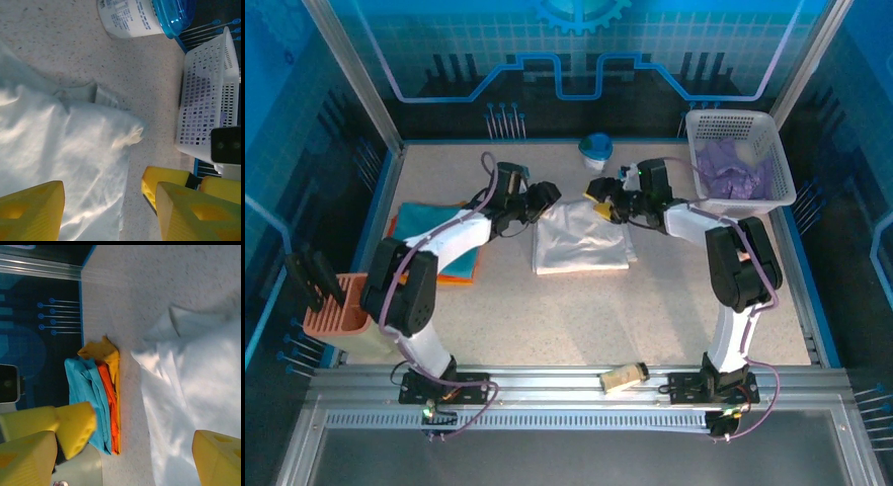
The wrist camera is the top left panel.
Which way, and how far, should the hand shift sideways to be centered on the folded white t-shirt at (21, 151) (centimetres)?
That's 7.7 cm left.

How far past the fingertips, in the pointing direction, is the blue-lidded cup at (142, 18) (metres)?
0.197 m forward.

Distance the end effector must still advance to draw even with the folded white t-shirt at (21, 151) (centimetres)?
Roughly 7.0 cm.

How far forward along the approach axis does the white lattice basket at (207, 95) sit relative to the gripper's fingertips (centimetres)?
Around 36.6 cm forward.

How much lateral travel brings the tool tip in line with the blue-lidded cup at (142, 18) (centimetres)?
Approximately 3.8 cm right.

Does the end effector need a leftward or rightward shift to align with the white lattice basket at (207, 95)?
My answer: right.

